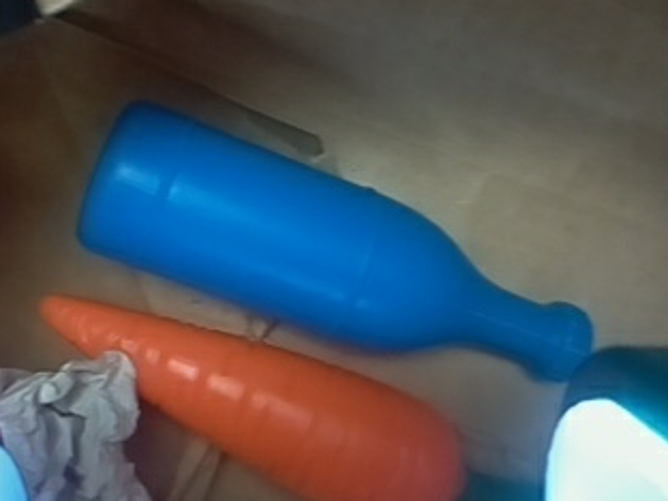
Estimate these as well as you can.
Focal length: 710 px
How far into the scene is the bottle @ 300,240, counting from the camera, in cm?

14.0 cm.

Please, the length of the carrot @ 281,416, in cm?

9.6 cm.

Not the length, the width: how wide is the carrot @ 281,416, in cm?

2.6 cm.

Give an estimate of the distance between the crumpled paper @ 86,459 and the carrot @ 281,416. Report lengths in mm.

40 mm.

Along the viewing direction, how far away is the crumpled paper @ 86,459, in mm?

132 mm.

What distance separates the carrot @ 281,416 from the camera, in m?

0.146 m.

